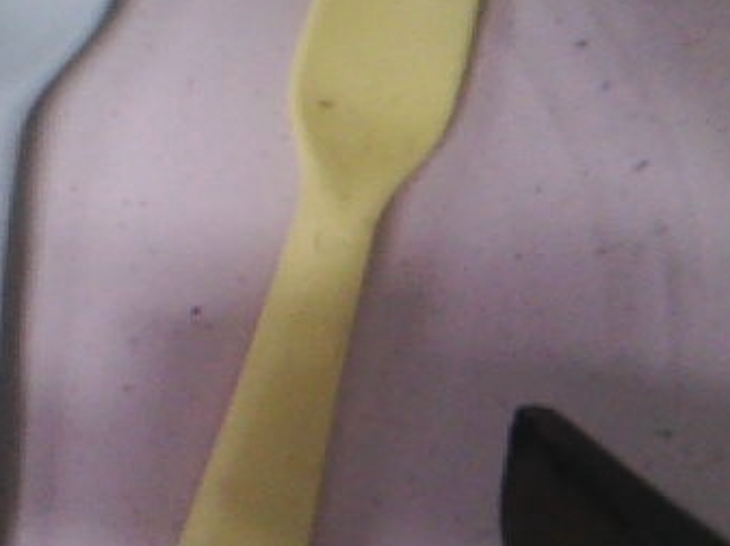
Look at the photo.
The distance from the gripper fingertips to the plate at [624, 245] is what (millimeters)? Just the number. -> 79
